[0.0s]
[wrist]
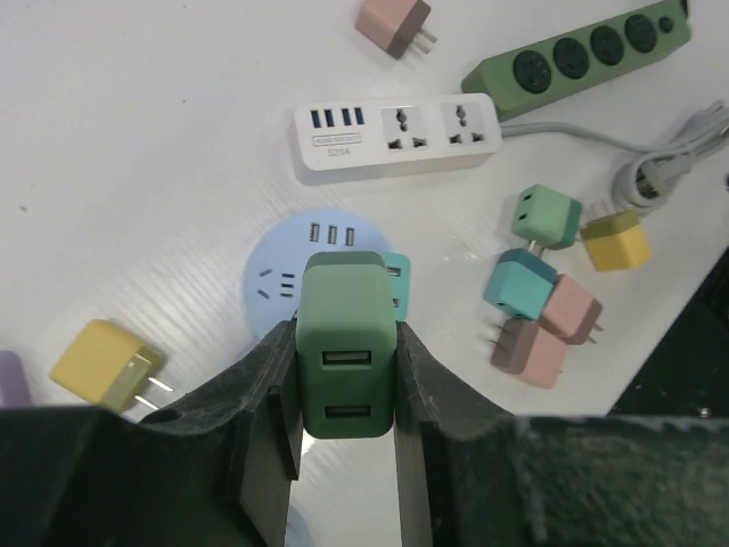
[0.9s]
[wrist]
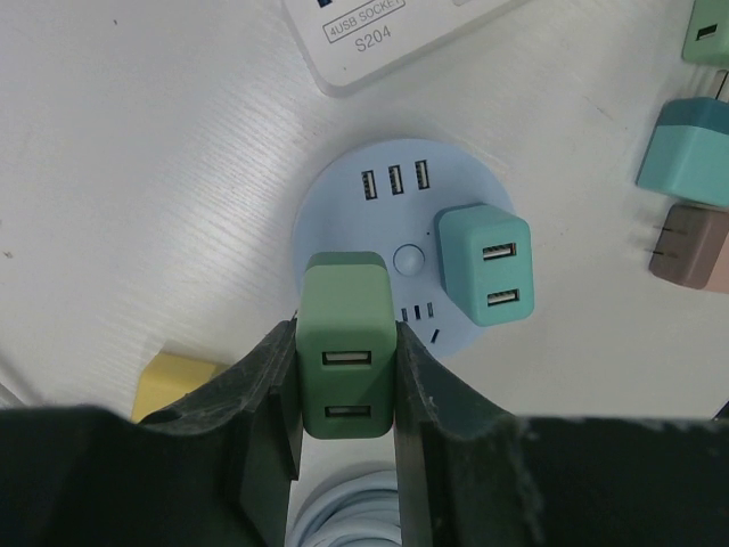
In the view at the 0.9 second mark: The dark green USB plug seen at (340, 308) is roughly 2.5 cm across.
